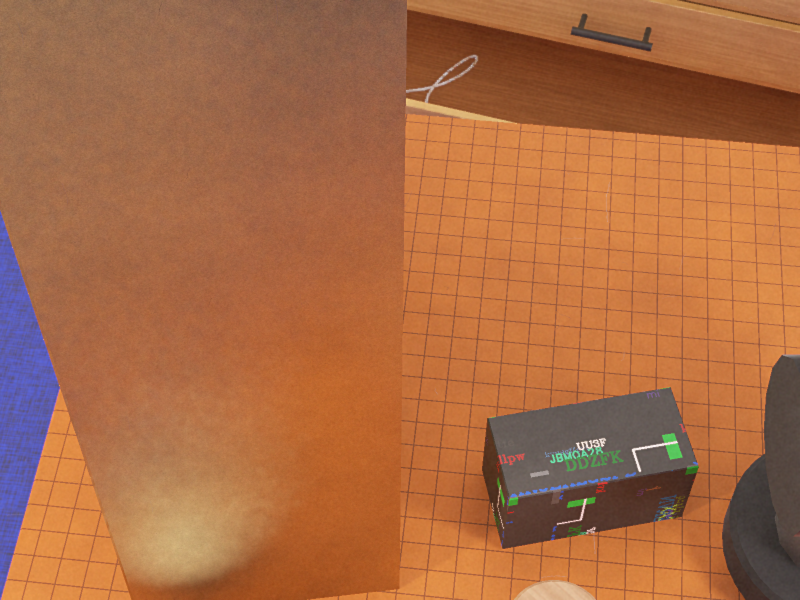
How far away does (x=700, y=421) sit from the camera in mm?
1099

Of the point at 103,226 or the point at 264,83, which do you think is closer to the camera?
the point at 264,83

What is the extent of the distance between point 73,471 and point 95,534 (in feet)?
0.17

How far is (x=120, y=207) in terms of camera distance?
0.66 m

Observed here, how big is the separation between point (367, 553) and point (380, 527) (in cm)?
3.6

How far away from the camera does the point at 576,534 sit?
3.423ft

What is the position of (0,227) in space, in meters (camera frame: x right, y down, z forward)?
(-0.587, -0.107, 2.230)

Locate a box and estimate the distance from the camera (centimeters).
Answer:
[587, 467], 99.4 centimeters

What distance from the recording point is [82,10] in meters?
0.56

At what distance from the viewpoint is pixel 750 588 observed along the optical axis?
1.00 m

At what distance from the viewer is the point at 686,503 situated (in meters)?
1.06

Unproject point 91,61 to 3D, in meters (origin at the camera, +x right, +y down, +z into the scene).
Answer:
(-0.119, -0.092, 0.587)

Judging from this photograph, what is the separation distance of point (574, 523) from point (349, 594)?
0.16 meters

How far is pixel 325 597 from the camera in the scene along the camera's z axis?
101.9cm

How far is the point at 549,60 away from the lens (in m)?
2.08

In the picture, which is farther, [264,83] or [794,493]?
[794,493]

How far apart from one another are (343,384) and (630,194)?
19.21 inches

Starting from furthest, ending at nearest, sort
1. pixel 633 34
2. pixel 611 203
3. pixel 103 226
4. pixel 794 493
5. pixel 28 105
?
pixel 633 34 → pixel 611 203 → pixel 794 493 → pixel 103 226 → pixel 28 105
